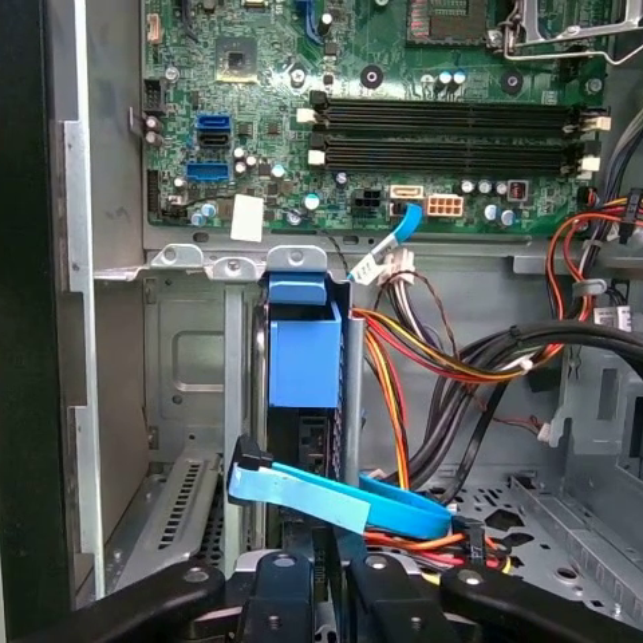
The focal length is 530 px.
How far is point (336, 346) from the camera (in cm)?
16.1
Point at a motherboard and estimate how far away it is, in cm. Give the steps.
Location: (390, 109)
Edges: (144, 117), (604, 117)
Apparent size = 604 - 144 = 460 px
Actual size ≈ 24.3 cm
Distance = focal length · actual size / apparent size = 530 · 24.3 / 460 = 28.0 cm
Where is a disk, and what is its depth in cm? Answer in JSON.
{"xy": [304, 351], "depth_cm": 16.1}
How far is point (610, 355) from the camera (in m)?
0.267
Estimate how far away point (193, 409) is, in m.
0.327
